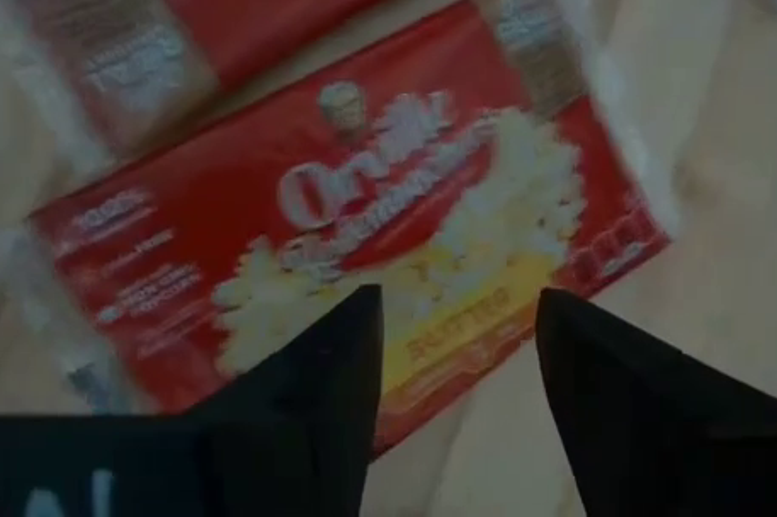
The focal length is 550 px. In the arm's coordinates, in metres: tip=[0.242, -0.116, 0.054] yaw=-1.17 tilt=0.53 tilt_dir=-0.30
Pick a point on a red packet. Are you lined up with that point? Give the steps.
Red packet: at (362, 237)
Going straight down, the gripper lands at: (395, 293)
Gap right in the image ≈ -0.010 m
Gap up in the image ≈ 0.016 m
Image right, in the arm's axes = (cos(yaw), sin(yaw)) = (cos(-1.17), sin(-1.17)) = (0.390, -0.921)
Image up, in the arm's axes = (-sin(yaw), cos(yaw)) = (0.921, 0.390)
Move = gap right · image right + gap up · image up = -0.010 · (0.390, -0.921) + 0.016 · (0.921, 0.390) = (0.011, 0.015) m
Target = tip + move = (0.242, -0.116) + (0.011, 0.015) = (0.253, -0.101) m
Length of the move = √(0.011² + 0.015²) = 0.019 m
Lined up (within 0.02 m)? 0.019 < 0.02, so yes
